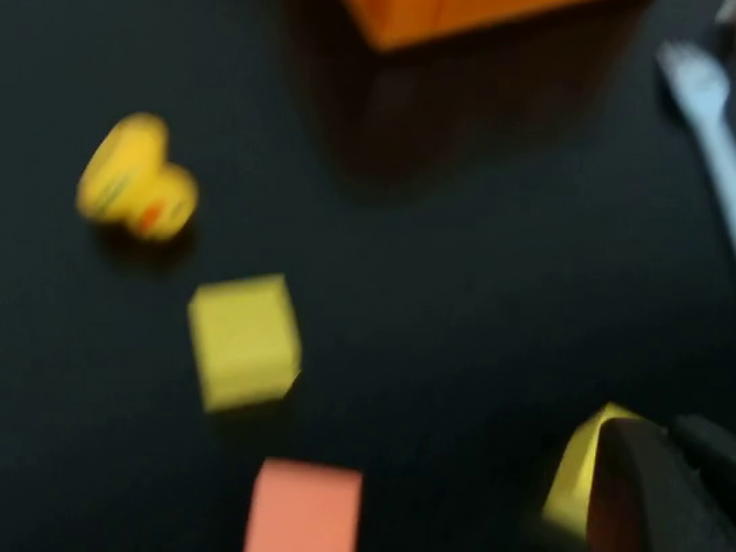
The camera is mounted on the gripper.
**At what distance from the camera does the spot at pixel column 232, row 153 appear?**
About 402 mm.

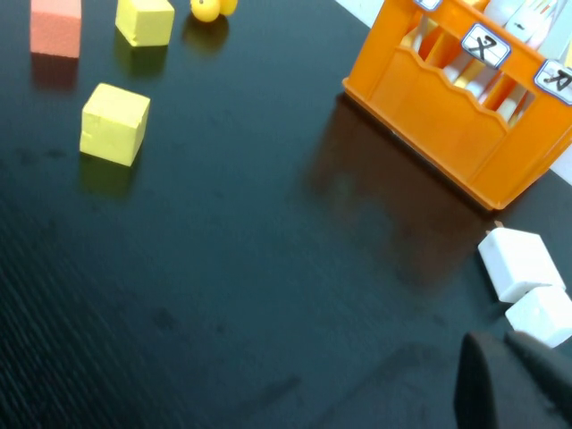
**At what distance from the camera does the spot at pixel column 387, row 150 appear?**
About 483 mm.

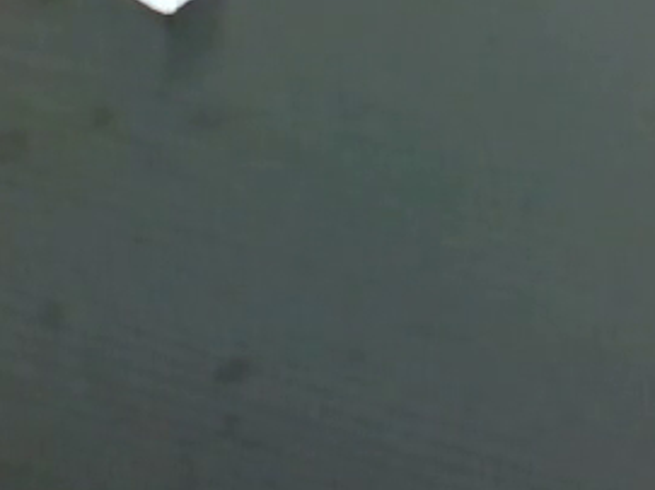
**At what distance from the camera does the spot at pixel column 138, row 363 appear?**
About 295 mm.

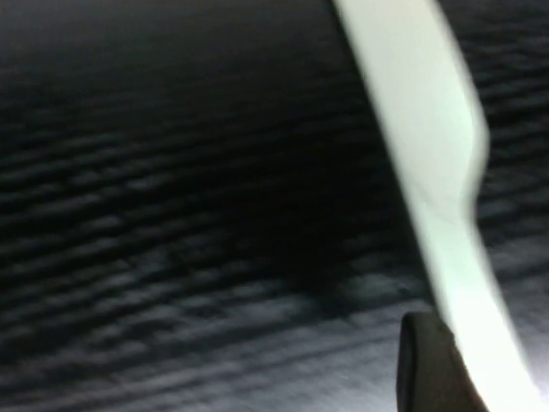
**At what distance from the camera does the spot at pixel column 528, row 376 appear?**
About 156 mm.

